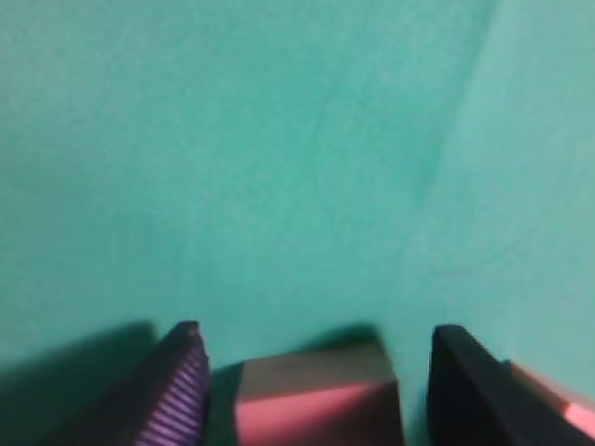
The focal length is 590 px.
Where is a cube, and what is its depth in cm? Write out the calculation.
Pixel: (319, 428)
Edge pixels: (237, 434), (401, 418)
Size in the image = √((401 − 237)² + (434 − 418)²) = 165 px
Physical size ≈ 3.0 cm
Depth = focal length × physical size / size in the image = 590 × 3.0 / 165 = 10.7 cm
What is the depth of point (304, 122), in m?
0.138
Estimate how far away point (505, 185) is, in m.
0.140
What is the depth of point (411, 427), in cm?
13.9
